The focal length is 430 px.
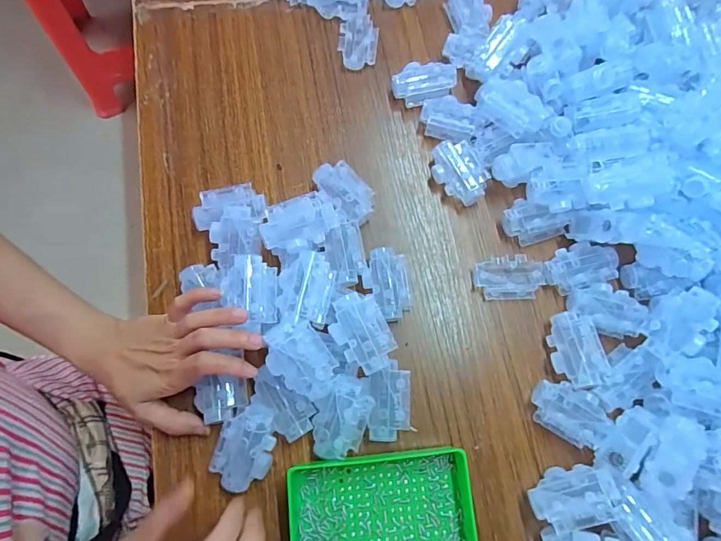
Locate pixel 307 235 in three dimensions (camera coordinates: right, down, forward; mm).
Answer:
(-48, -32, 393)

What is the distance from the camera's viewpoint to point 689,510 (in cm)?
35.8

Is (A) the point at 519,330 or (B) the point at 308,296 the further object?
(A) the point at 519,330

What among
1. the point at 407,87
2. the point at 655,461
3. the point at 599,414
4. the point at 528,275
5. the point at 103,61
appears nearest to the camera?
the point at 655,461

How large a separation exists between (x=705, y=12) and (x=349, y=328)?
567mm

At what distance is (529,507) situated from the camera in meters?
0.378

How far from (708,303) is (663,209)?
95mm

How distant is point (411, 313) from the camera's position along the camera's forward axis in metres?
0.423

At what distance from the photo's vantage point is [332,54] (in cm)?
49.2

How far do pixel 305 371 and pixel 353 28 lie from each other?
1.296ft

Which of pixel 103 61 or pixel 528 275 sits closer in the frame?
pixel 528 275

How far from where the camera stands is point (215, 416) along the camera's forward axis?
1.203 ft

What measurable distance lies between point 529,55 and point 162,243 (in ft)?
1.407

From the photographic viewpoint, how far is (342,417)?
0.358 metres

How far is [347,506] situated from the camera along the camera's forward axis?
1.197 ft

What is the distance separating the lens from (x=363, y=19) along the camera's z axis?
504 millimetres

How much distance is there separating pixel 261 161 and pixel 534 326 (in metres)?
0.330

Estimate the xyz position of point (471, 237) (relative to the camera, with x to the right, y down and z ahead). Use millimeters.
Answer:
(117, -34, 447)

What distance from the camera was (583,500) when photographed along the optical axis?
1.118 ft

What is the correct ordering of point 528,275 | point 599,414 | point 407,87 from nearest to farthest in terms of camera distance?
point 599,414 → point 528,275 → point 407,87

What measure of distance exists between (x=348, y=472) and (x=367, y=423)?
4.6 centimetres

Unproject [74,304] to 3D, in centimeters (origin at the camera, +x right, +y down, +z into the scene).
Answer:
(-24.5, 2.9, 37.4)

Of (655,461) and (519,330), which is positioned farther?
(519,330)
